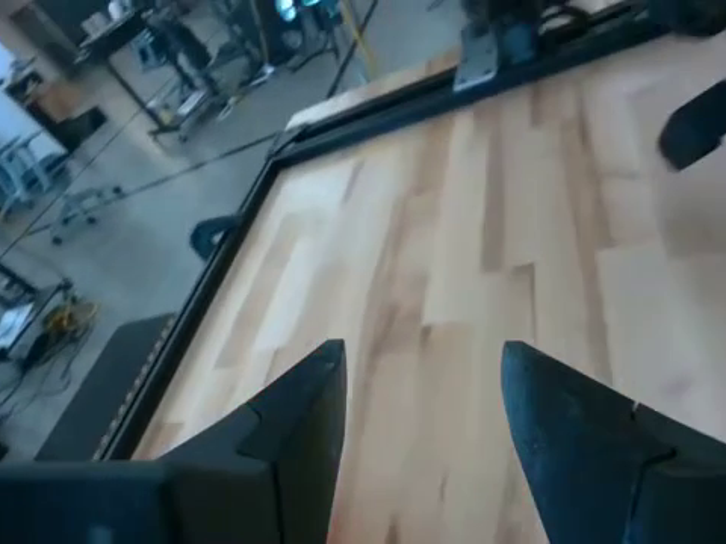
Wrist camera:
From this vantage point, how far off is the spot at 324,398?
about 8.0cm

From this vantage point, how far off is the spot at 542,185?
about 41.8cm

From this vantage point, how far off is the spot at 341,307?
about 44.1cm

